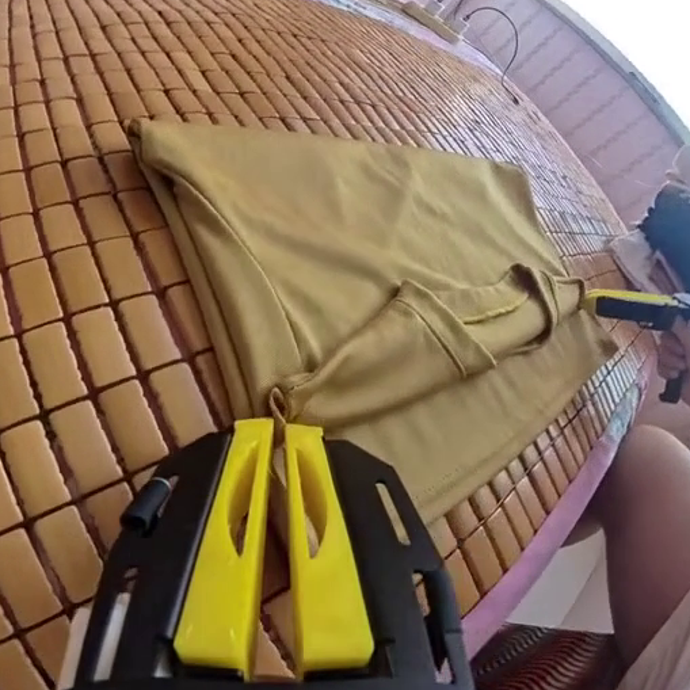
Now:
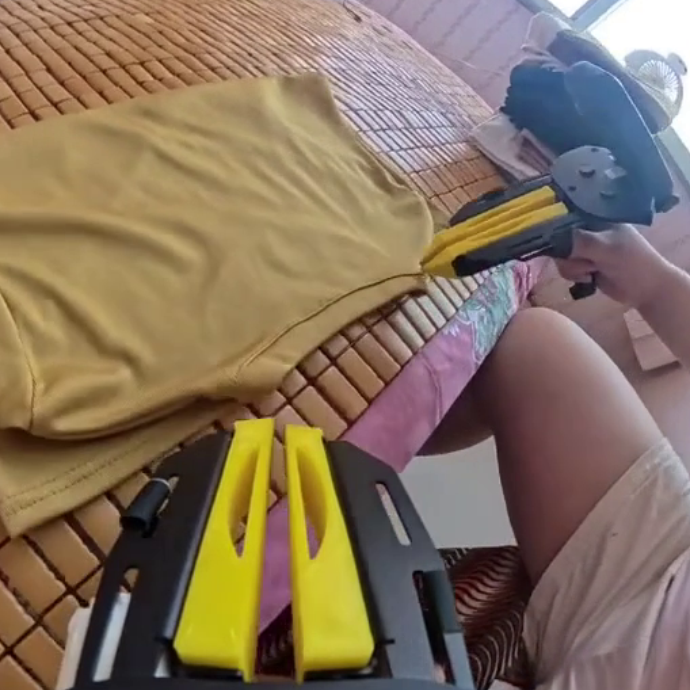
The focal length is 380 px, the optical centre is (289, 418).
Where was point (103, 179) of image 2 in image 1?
[375, 222]
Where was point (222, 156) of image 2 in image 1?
[464, 232]
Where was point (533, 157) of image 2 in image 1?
[661, 280]
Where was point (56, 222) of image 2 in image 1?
[341, 253]
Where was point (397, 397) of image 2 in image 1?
[573, 490]
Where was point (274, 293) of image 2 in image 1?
[511, 380]
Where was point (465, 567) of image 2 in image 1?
[553, 645]
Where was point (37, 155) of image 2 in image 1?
[304, 170]
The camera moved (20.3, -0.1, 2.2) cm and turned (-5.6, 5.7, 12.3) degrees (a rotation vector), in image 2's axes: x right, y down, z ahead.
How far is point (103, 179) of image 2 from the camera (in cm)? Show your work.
Same point in image 1: (375, 222)
Lens distortion: too large to triangulate
Depth: about 32.9 cm
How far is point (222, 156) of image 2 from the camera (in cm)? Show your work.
Same point in image 1: (464, 232)
Lens distortion: too large to triangulate
Depth: about 39.2 cm
